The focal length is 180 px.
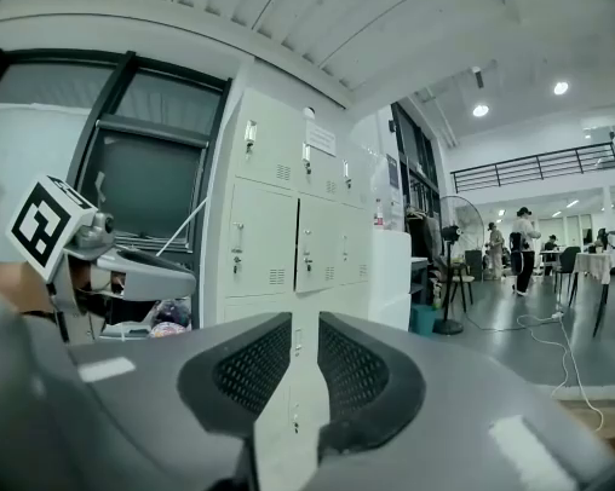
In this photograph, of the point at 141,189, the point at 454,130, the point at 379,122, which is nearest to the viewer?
the point at 141,189

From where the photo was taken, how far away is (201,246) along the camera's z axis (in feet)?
3.748

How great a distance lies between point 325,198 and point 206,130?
1.202 m

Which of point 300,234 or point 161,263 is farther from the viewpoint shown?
point 300,234

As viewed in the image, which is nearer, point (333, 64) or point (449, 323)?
point (333, 64)

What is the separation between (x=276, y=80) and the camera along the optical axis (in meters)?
1.200

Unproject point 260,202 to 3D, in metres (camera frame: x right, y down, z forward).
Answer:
(-0.185, -0.168, 0.697)

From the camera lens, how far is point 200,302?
1139 millimetres

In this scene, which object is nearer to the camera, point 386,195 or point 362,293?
point 362,293

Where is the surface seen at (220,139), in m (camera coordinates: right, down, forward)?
(-0.621, -0.744, 1.099)

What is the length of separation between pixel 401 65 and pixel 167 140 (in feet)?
7.072

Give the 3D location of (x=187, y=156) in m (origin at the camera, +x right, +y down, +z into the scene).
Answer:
(-0.900, -0.643, 1.113)

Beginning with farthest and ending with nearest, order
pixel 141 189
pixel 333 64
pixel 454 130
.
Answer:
pixel 454 130 > pixel 333 64 > pixel 141 189

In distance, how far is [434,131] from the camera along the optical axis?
13.817 feet

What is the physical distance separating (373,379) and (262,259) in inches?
26.39

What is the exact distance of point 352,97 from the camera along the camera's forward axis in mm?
1629

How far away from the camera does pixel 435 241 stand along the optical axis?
2.442m

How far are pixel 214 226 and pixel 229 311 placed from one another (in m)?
0.346

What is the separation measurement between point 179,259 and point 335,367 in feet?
4.299

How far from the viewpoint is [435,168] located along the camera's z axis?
4.735m

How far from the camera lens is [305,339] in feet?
2.745

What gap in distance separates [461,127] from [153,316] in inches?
312.80

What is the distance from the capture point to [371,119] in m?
2.056
